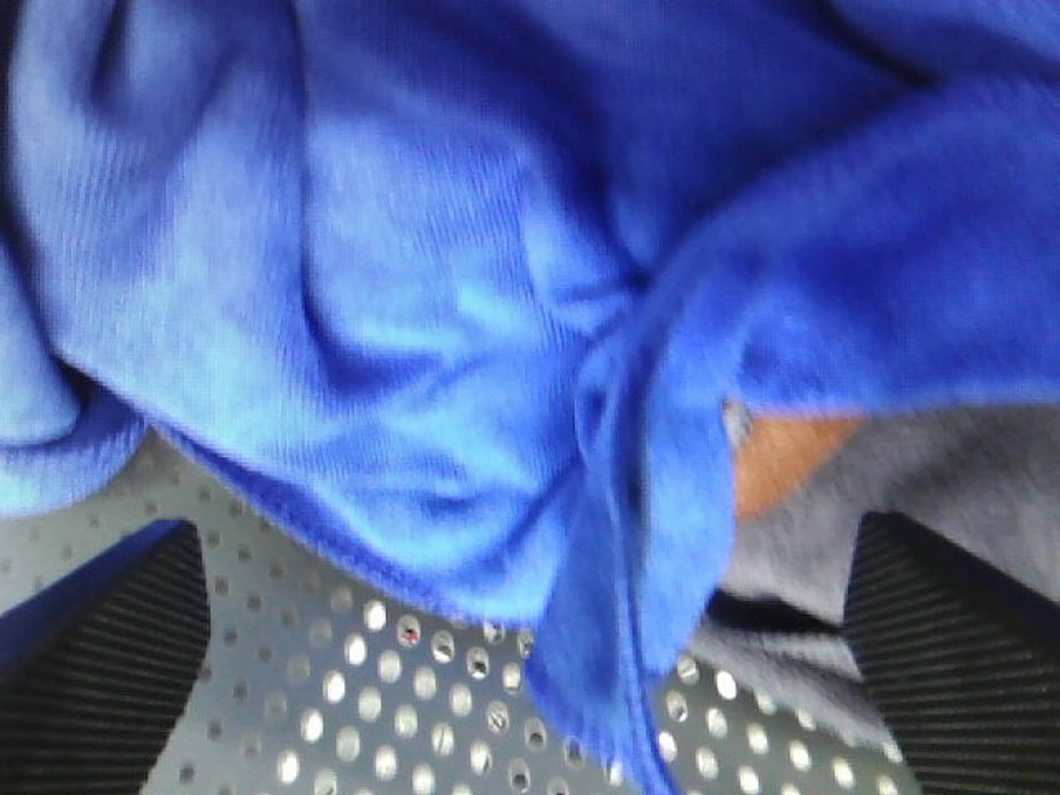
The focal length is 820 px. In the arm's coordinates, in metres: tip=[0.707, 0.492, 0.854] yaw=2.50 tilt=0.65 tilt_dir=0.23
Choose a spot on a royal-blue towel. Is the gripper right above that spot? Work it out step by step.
Royal-blue towel: at (464, 297)
Spot straight below the gripper: (625, 388)
Offset right in the image ≈ -0.039 m
Offset up in the image ≈ -0.004 m
Image right, in the arm's axes = (cos(yaw), sin(yaw)) = (cos(2.50), sin(2.50)) = (-0.801, 0.598)
Image up, in the arm's axes = (-sin(yaw), cos(yaw)) = (-0.598, -0.801)
Move = offset right · image right + offset up · image up = -0.039 · (-0.801, 0.598) + (-0.004) · (-0.598, -0.801) = (0.034, -0.020) m
Goal = tip + move = (0.707, 0.492) + (0.034, -0.020) = (0.741, 0.472) m
Distance to move = √(0.034² + (-0.020)²) = 0.039 m
Lined up (within 0.02 m)? 0.039 ≥ 0.02, so no
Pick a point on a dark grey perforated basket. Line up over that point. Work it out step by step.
Dark grey perforated basket: at (383, 663)
Spot straight below the gripper: (625, 388)
Offset right in the image ≈ -0.043 m
Offset up in the image ≈ -0.101 m
Image right, in the arm's axes = (cos(yaw), sin(yaw)) = (cos(2.50), sin(2.50)) = (-0.801, 0.598)
Image up, in the arm's axes = (-sin(yaw), cos(yaw)) = (-0.598, -0.801)
Move = offset right · image right + offset up · image up = -0.043 · (-0.801, 0.598) + (-0.101) · (-0.598, -0.801) = (0.095, 0.055) m
Goal = tip + move = (0.707, 0.492) + (0.095, 0.055) = (0.802, 0.547) m
Distance to move = √(0.095² + 0.055²) = 0.110 m
Already lined up (within 0.02 m)? 0.110 ≥ 0.02, so no
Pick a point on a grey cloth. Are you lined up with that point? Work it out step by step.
Grey cloth: at (928, 481)
Spot straight below the gripper: (625, 388)
Offset right in the image ≈ 0.055 m
Offset up in the image ≈ -0.015 m
Image right, in the arm's axes = (cos(yaw), sin(yaw)) = (cos(2.50), sin(2.50)) = (-0.801, 0.598)
Image up, in the arm's axes = (-sin(yaw), cos(yaw)) = (-0.598, -0.801)
Move = offset right · image right + offset up · image up = 0.055 · (-0.801, 0.598) + (-0.015) · (-0.598, -0.801) = (-0.035, 0.045) m
Goal = tip + move = (0.707, 0.492) + (-0.035, 0.045) = (0.672, 0.537) m
Distance to move = √((-0.035)² + 0.045²) = 0.057 m
Lined up (within 0.02 m)? 0.057 ≥ 0.02, so no
